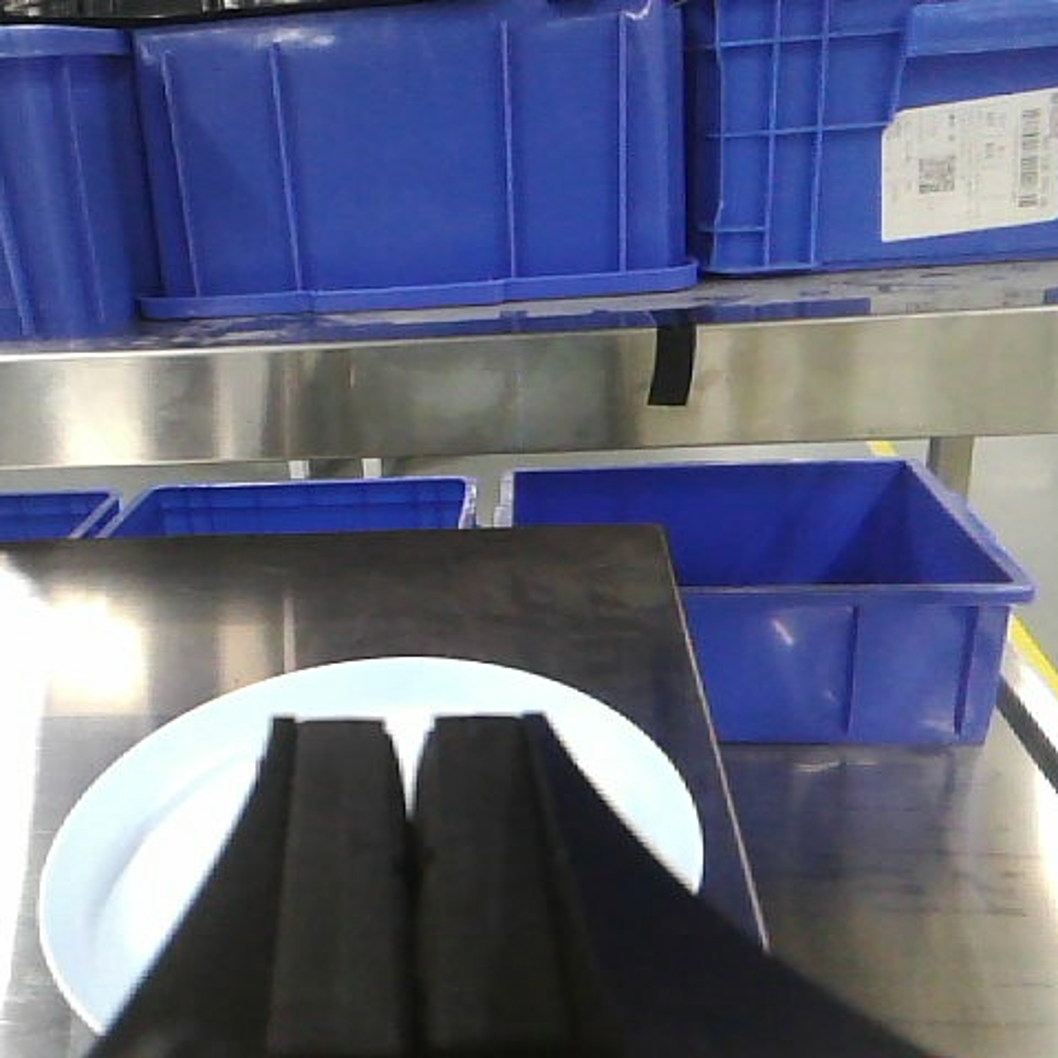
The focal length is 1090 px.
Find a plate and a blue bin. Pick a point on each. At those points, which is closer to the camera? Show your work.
Plate: at (133, 849), depth ≈ 34.1 cm
Blue bin: at (849, 594), depth ≈ 99.3 cm
Comparison: 34.1 < 99.3
Closer to the camera: plate
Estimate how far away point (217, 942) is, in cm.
8.1
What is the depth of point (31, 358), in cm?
54.4
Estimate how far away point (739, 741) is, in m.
1.080
